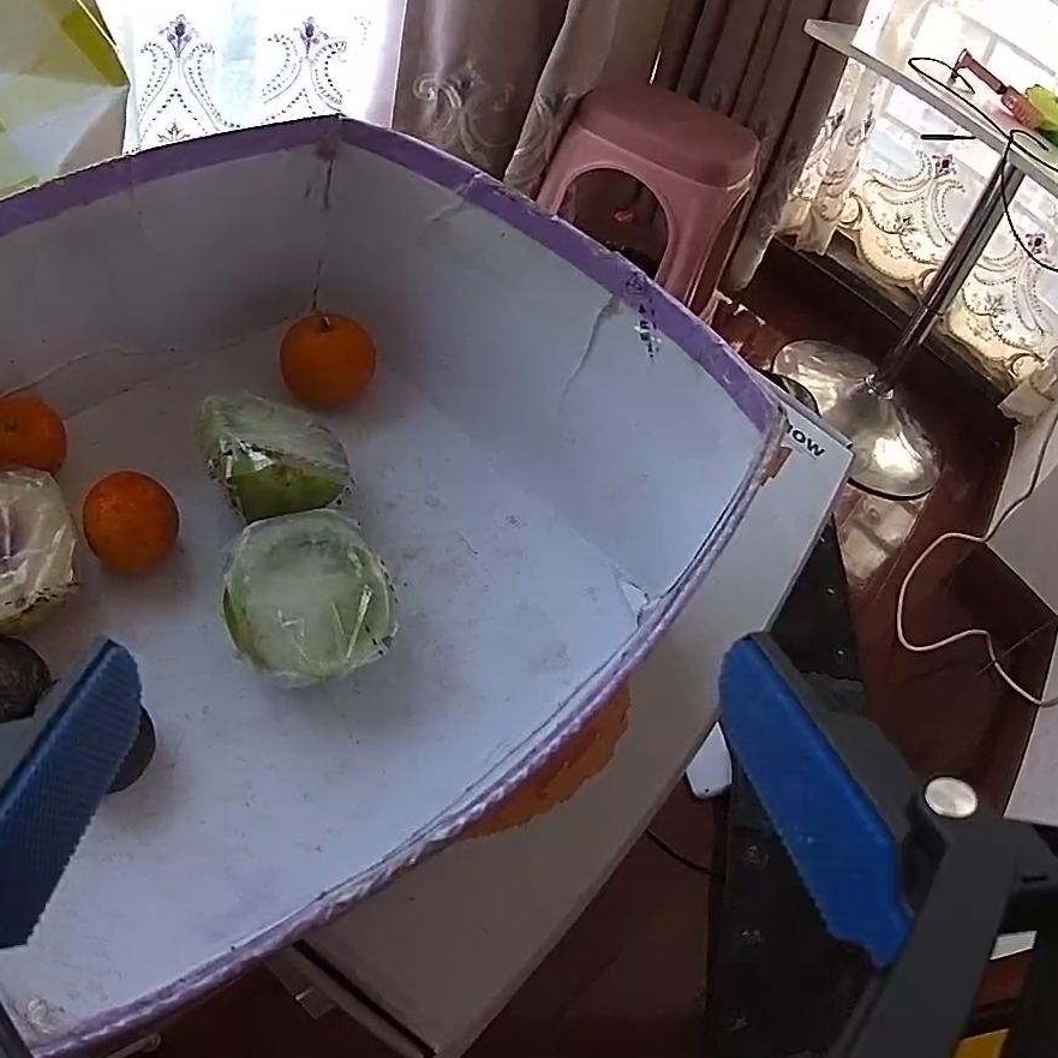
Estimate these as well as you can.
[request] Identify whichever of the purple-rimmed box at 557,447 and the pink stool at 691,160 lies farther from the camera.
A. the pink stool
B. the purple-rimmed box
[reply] A. the pink stool
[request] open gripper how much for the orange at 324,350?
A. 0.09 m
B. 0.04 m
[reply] B. 0.04 m
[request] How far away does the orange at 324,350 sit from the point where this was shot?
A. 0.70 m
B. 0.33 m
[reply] B. 0.33 m
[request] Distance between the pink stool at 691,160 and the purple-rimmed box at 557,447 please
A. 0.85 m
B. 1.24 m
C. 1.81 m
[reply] A. 0.85 m
